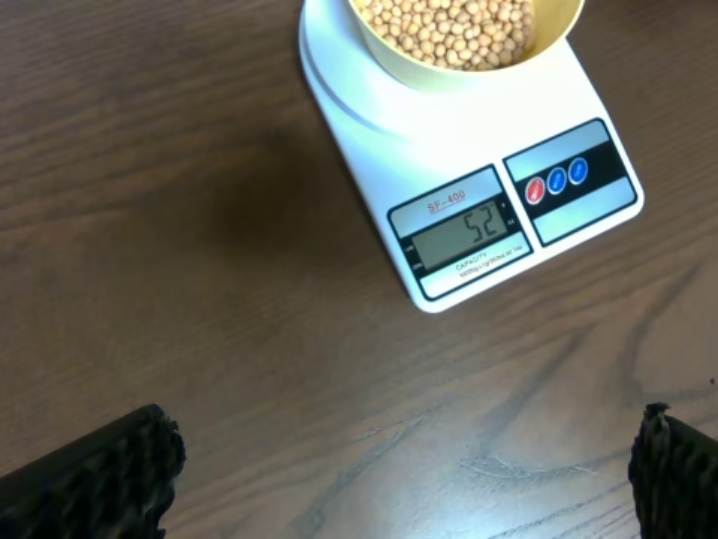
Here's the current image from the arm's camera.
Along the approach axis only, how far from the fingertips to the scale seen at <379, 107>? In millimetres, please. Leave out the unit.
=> 202
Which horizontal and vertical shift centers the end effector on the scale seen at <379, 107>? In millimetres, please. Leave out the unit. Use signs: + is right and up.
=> -17, 36
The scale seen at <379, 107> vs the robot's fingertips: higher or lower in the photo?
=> higher
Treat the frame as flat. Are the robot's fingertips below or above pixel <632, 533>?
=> above
